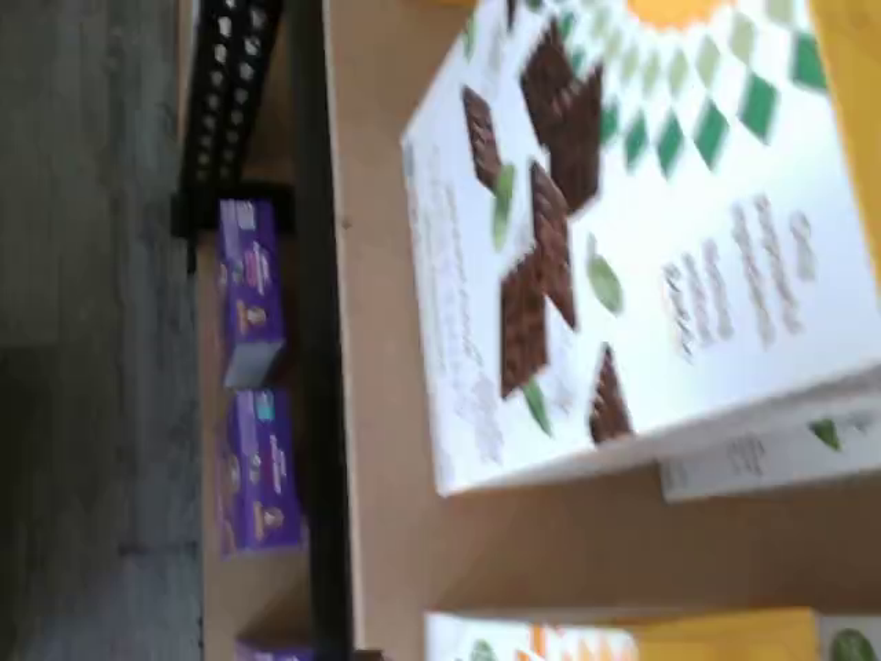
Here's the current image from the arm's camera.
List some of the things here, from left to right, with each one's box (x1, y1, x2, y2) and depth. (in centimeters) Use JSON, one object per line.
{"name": "purple box", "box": [217, 200, 285, 388], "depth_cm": 76.1}
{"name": "purple box", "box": [217, 390, 303, 556], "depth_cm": 70.8}
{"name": "white and yellow box", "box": [402, 0, 881, 494], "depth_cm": 17.2}
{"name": "white and yellow box", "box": [661, 410, 881, 503], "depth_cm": 24.9}

